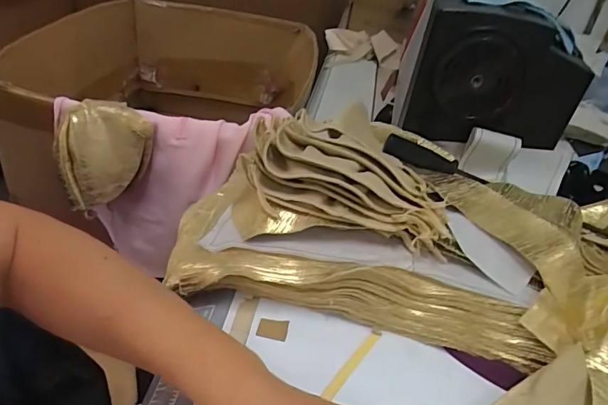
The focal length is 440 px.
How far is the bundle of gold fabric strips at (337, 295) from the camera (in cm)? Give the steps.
Opposite edges: (175, 262), (545, 347)
Physical size ≈ 32.8 cm
Size in pixels = √((545 - 175)² + (347 - 262)²) = 380 px
Distance from the camera = focal length · physical size / size in pixels = 440 · 32.8 / 380 = 38.0 cm
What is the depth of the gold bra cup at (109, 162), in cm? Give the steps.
Opposite edges: (87, 99), (87, 211)
Physical size ≈ 16.5 cm
Size in pixels = 211 - 99 = 112 px
Distance from the camera = focal length · physical size / size in pixels = 440 · 16.5 / 112 = 64.8 cm
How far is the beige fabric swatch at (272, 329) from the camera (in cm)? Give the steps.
Opposite edges: (257, 326), (287, 331)
Physical size ≈ 2.6 cm
Size in pixels = √((287 - 257)² + (331 - 326)²) = 30 px
Distance from the camera = focal length · physical size / size in pixels = 440 · 2.6 / 30 = 38.1 cm
